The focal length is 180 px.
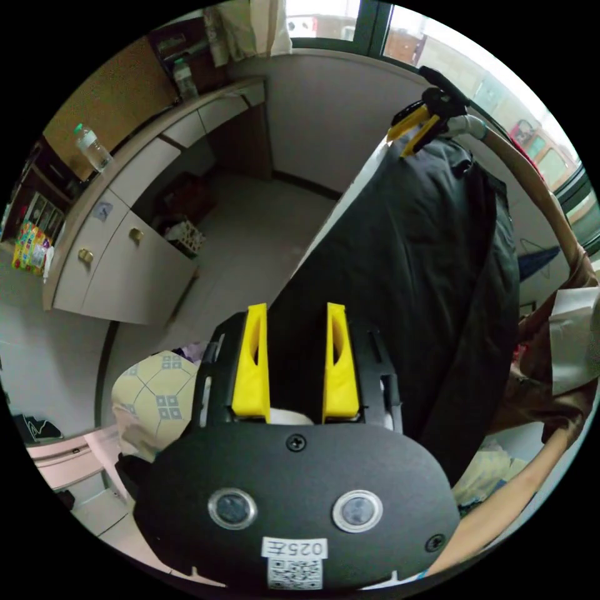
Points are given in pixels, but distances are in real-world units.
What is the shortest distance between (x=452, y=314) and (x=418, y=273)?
66 millimetres

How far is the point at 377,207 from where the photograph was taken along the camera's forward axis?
0.19m

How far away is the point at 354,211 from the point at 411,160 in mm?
213

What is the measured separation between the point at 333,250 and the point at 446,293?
0.475 feet

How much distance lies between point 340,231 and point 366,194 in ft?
0.26

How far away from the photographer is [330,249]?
0.588ft

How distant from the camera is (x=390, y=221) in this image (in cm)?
18.8

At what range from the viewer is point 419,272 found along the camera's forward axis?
17.5 centimetres

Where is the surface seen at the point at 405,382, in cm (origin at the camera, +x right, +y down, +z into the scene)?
(10.3, 8.0, 15.1)

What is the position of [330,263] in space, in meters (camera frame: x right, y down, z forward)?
(0.027, -0.040, 0.174)

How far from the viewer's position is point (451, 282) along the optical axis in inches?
6.73

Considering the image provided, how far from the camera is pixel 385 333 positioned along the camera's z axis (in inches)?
6.27

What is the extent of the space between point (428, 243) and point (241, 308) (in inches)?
39.77

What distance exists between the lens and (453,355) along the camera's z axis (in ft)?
0.49

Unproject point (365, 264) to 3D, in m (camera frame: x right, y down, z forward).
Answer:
(0.063, -0.040, 0.173)

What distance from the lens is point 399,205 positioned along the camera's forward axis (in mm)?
195

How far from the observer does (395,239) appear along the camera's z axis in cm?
18.2

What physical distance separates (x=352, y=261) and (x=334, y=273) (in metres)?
0.02
